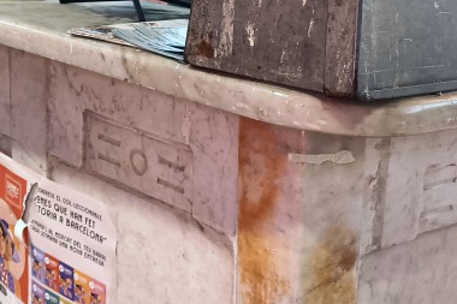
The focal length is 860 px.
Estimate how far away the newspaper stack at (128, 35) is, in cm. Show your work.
Endpoints: (68, 31), (184, 59)
True span ≈ 13.1 cm
Apparent span = √((184 − 68)² + (59 − 31)²) = 119 px
Depth = focal length × true span / apparent span = 860 × 13.1 / 119 = 94.7 cm
